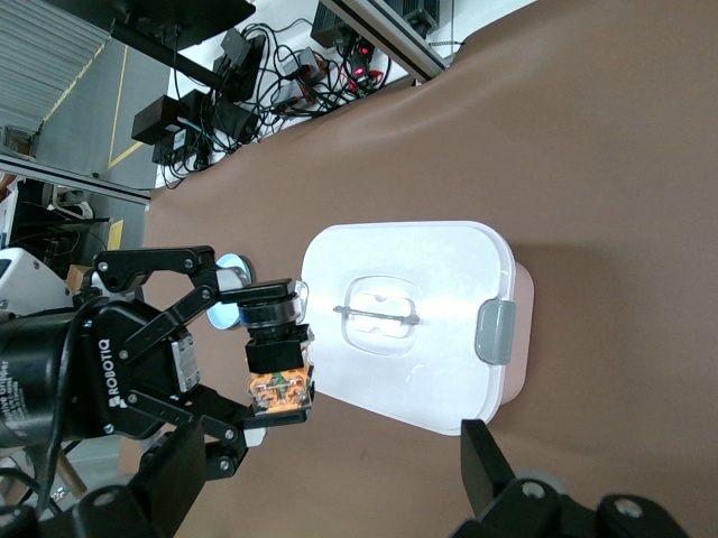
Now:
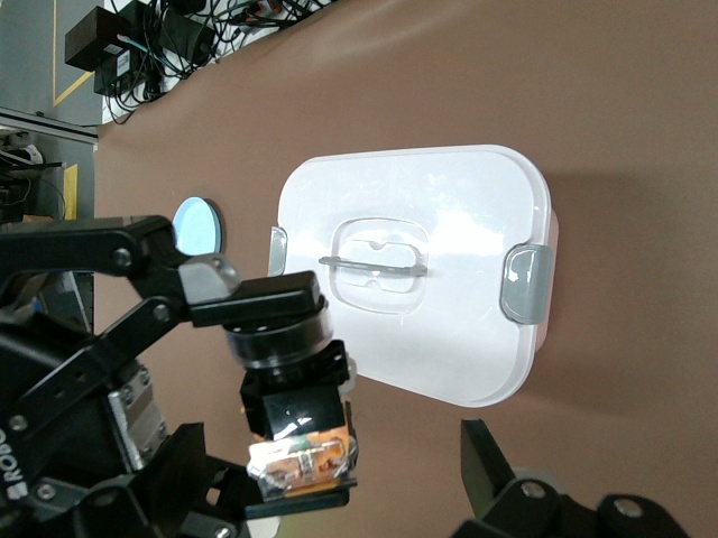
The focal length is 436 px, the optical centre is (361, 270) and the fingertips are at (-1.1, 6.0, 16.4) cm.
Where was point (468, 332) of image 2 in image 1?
[450, 371]
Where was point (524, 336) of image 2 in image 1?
[494, 375]
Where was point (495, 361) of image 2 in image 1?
[470, 395]
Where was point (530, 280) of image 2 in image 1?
[497, 328]
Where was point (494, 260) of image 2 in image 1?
[470, 312]
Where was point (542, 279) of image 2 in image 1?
[507, 328]
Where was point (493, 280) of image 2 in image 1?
[469, 328]
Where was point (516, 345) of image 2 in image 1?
[487, 382]
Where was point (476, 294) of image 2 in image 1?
[456, 339]
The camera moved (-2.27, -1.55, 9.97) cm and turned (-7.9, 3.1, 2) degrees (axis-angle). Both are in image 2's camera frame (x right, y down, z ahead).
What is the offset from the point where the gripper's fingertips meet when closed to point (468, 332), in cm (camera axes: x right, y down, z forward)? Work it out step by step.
Match in image 1: (450, 371)
Lens distortion: small
Without the rotation = (450, 371) rotated by (7.9, -3.1, -2) degrees = (426, 306)
Parallax in x = 426 - 468 = -42 px
Pixels from centre = 426 - 361 = 65 px
Depth = (focal length * move right - pixels from centre * move ahead) / parallax = (436 * (-2.27) - 65 * 9.97) / (-42) = (-989.72 - 648.05) / (-42) = -1637.77 / (-42) = 39.0 cm
Right of the camera = (x - centre x) * depth / focal length = (468 - 361) * 39.0 / 436 = 9.6 cm
Down from the camera = (y - centre y) * depth / focal length = (332 - 270) * 39.0 / 436 = 5.5 cm
Offset = (right, down, depth) - fingertips = (9.6, 5.5, 39.0) - (-1.1, 6.0, 16.4) = (10.7, -0.5, 22.6) cm
Between the fingers? no
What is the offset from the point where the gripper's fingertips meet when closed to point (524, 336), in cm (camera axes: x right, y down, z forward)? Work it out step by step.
Match in image 1: (494, 375)
Lens distortion: small
Without the rotation = (494, 375) rotated by (7.9, -3.1, -2) degrees = (468, 308)
Parallax in x = 468 - 524 = -56 px
Pixels from centre = 468 - 361 = 107 px
Depth = (focal length * move right - pixels from centre * move ahead) / parallax = (436 * (-2.27) - 107 * 9.97) / (-56) = (-989.72 - 1066.79) / (-56) = -2056.51 / (-56) = 36.7 cm
Right of the camera = (x - centre x) * depth / focal length = (524 - 361) * 36.7 / 436 = 13.7 cm
Down from the camera = (y - centre y) * depth / focal length = (336 - 270) * 36.7 / 436 = 5.6 cm
Offset = (right, down, depth) - fingertips = (13.7, 5.6, 36.7) - (-1.1, 6.0, 16.4) = (14.8, -0.4, 20.3) cm
Between the fingers? no
